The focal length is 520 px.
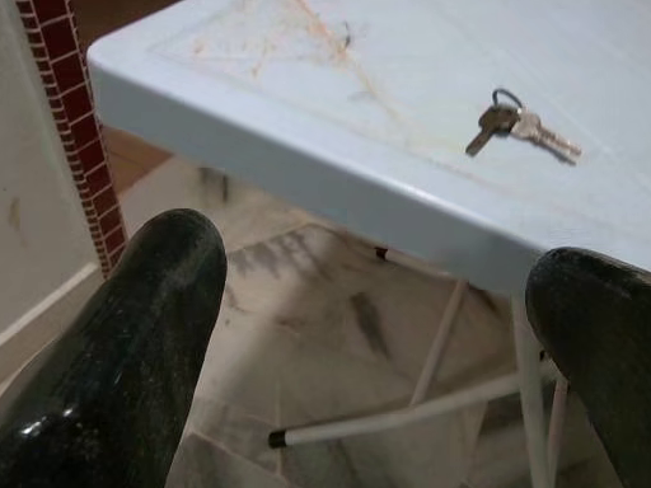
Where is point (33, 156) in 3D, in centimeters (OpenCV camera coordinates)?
(-42.0, -12.6, 75.8)

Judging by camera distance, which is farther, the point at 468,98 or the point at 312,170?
the point at 468,98

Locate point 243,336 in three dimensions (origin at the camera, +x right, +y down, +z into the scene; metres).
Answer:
(-0.153, 0.172, 0.980)

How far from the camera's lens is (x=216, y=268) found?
9.7cm

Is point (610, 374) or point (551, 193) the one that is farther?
point (551, 193)

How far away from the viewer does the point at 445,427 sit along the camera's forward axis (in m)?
0.90

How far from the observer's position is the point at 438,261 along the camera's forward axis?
0.825 ft

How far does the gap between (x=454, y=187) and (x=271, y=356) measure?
767 millimetres

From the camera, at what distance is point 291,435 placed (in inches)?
33.26

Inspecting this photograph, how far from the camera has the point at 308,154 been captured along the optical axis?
251 mm

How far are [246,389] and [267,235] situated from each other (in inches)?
14.39

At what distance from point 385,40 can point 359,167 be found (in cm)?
14.0

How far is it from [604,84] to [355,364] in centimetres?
71.5

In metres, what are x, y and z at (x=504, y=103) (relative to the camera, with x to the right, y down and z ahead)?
(0.104, -0.082, 0.293)

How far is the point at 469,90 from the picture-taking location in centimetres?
30.7

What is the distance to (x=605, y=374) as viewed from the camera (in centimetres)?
7.9

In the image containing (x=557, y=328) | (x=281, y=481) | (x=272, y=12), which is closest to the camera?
(x=557, y=328)

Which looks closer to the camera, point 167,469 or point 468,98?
point 167,469

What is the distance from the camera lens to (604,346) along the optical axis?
7.9 centimetres

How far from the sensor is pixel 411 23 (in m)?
0.37

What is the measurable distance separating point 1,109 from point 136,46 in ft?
1.63

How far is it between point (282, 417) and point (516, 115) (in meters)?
0.73

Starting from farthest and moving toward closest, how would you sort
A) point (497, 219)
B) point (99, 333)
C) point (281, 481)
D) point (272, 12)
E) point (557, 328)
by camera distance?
point (281, 481), point (272, 12), point (497, 219), point (557, 328), point (99, 333)
